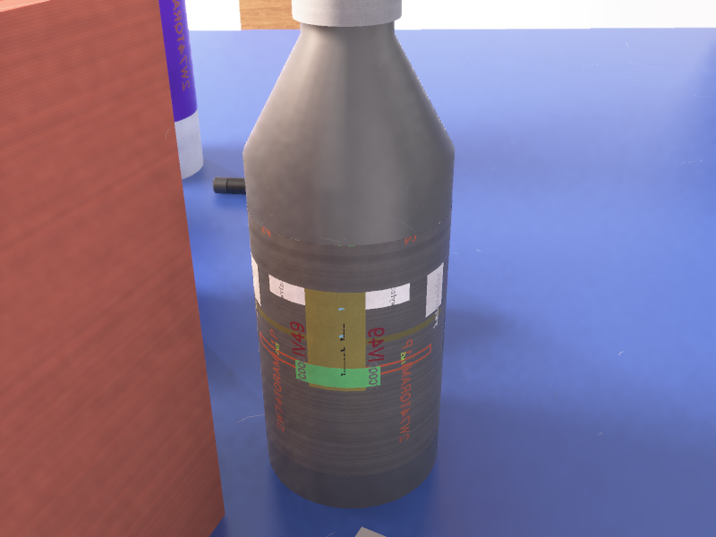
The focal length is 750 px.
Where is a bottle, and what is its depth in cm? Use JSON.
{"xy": [350, 259], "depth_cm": 20.7}
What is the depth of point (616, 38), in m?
0.88
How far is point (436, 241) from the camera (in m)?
0.22
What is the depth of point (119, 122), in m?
0.17
